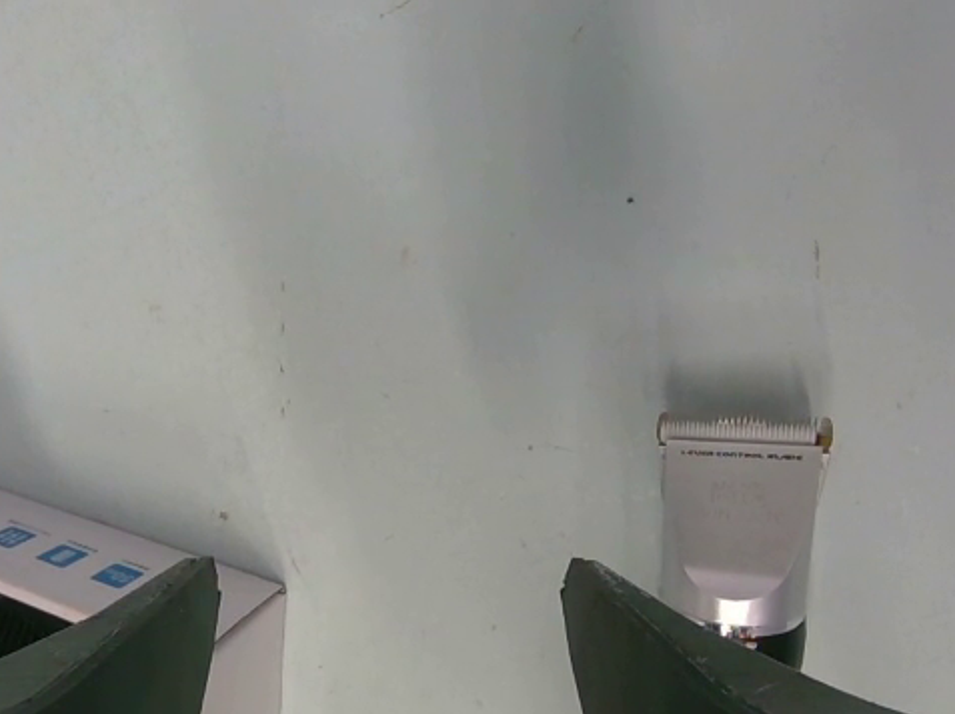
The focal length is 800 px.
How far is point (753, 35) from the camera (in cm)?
20.1
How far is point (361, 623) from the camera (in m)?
0.315
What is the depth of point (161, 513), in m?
0.341
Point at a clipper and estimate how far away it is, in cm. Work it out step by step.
Pixel: (739, 477)
Edge pixels: (662, 539), (810, 542)
Size in pixels = √((810 - 662)² + (542 - 539)²) = 148 px
Actual size ≈ 3.8 cm
Depth = focal length × actual size / size in pixels = 800 × 3.8 / 148 = 20.5 cm
